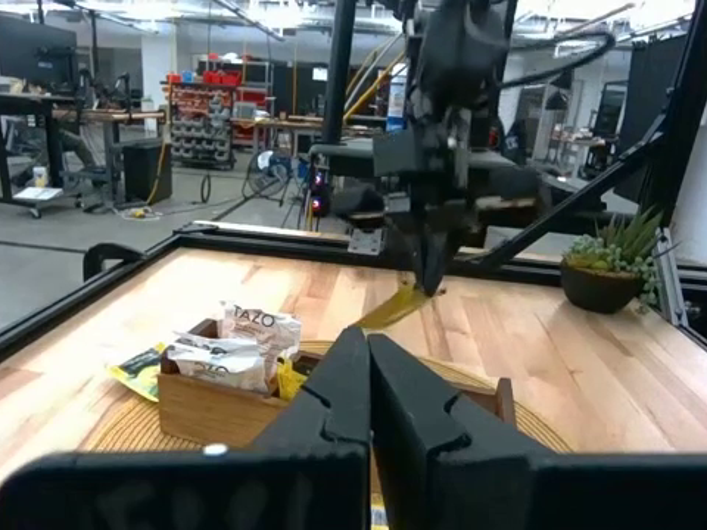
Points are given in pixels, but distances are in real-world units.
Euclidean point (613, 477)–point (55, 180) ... 5017mm
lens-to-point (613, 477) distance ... 38mm
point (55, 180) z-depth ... 4171mm
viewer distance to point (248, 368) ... 367mm
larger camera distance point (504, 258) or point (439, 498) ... point (504, 258)
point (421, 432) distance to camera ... 66mm
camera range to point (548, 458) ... 38mm
